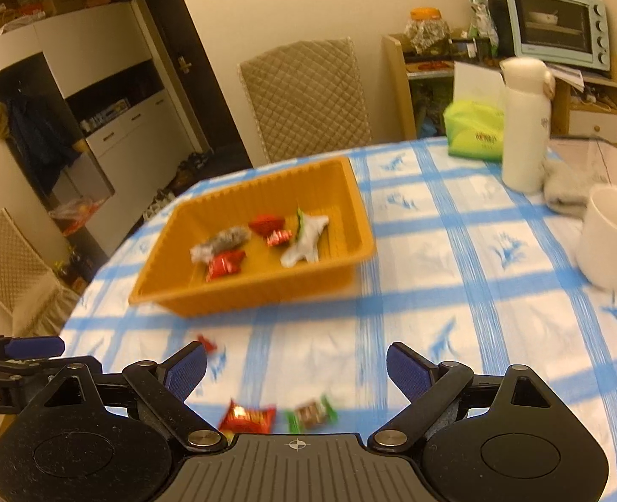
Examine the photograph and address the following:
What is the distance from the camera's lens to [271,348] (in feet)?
1.006

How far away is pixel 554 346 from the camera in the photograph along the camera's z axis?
214mm

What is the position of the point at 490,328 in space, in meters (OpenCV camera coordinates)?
(0.168, 0.068, 0.254)

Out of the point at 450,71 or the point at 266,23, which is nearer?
the point at 450,71

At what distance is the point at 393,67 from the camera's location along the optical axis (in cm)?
98.2

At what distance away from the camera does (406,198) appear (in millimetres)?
432

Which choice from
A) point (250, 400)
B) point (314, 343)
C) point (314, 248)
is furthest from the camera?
point (314, 248)

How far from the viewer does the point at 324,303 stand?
0.332m

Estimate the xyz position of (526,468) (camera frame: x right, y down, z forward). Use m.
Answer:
(0.042, 0.040, 0.039)

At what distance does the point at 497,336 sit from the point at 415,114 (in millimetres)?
913

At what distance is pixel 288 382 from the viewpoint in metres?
0.273

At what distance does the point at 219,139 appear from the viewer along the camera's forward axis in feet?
10.522

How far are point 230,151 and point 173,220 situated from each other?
2909 millimetres

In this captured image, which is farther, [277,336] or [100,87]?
[100,87]

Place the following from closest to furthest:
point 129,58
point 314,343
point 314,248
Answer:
point 314,343
point 314,248
point 129,58

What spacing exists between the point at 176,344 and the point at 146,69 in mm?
3169

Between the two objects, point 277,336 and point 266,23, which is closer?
point 277,336

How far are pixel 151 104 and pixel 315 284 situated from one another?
2.939m

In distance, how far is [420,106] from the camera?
1025 millimetres

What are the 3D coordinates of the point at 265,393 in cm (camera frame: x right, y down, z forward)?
(-3.8, 13.0, 26.9)

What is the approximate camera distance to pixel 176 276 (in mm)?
404

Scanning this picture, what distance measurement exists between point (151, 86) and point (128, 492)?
11.070ft

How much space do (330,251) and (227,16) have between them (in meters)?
1.257
